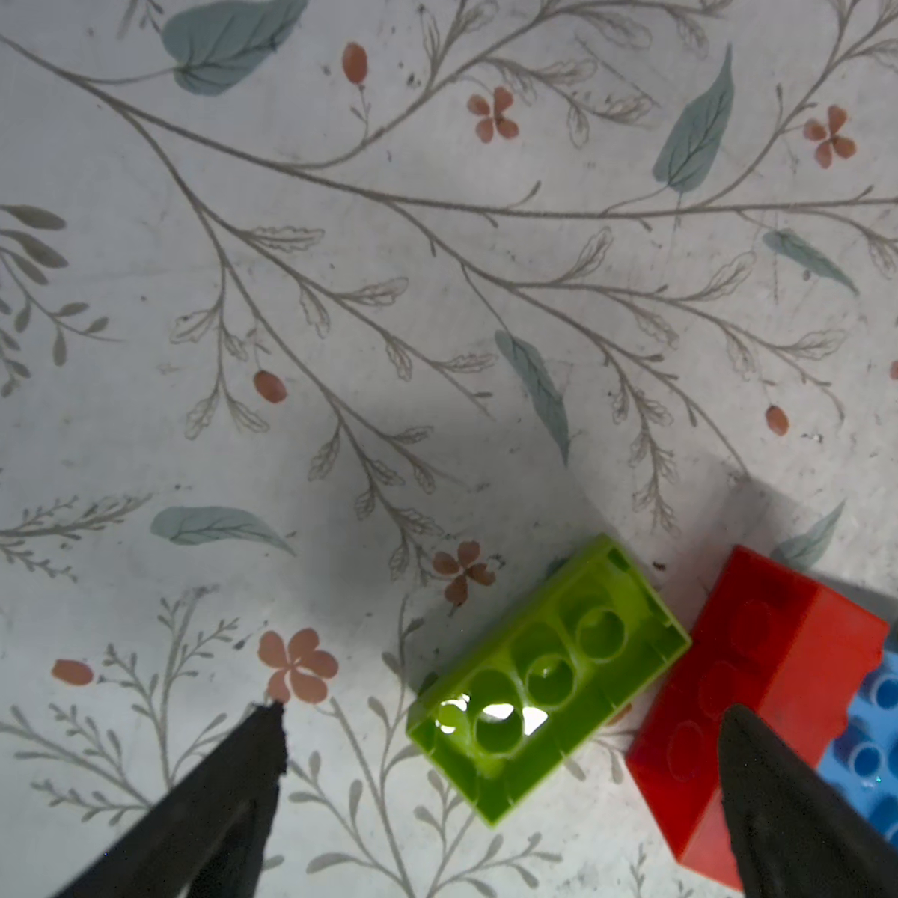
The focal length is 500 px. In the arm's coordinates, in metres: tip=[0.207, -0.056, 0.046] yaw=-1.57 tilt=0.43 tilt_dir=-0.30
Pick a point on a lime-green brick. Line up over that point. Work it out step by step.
Lime-green brick: pixel (595, 637)
Spot straight below the gripper: (483, 671)
Offset right in the picture ≈ 0.027 m
Offset up in the picture ≈ 0.006 m
Picture right, in the arm's axes = (cos(yaw), sin(yaw)) = (cos(-1.57), sin(-1.57)) = (0.001, -1.000)
Picture up, in the arm's axes = (-sin(yaw), cos(yaw)) = (1.000, 0.001)
Move = offset right × picture right + offset up × picture up = 0.027 × (0.001, -1.000) + 0.006 × (1.000, 0.001) = (0.006, -0.027) m
New position = tip + move = (0.207, -0.056) + (0.006, -0.027) = (0.213, -0.083) m
Distance to move = √(0.006² + (-0.027)²) = 0.028 m
Lined up already (within 0.02 m)? 0.028 ≥ 0.02, so no
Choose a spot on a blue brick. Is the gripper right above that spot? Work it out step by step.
Blue brick: pixel (879, 765)
Spot straight below the gripper: (483, 671)
Offset right in the picture ≈ 0.092 m
Offset up in the picture ≈ -0.021 m
Picture right, in the arm's axes = (cos(yaw), sin(yaw)) = (cos(-1.57), sin(-1.57)) = (0.001, -1.000)
Picture up, in the arm's axes = (-sin(yaw), cos(yaw)) = (1.000, 0.001)
Move = offset right × picture right + offset up × picture up = 0.092 × (0.001, -1.000) + (-0.021) × (1.000, 0.001) = (-0.021, -0.092) m
New position = tip + move = (0.207, -0.056) + (-0.021, -0.092) = (0.186, -0.148) m
Distance to move = √((-0.021)² + (-0.092)²) = 0.094 m
Lined up (within 0.02 m)? 0.094 ≥ 0.02, so no
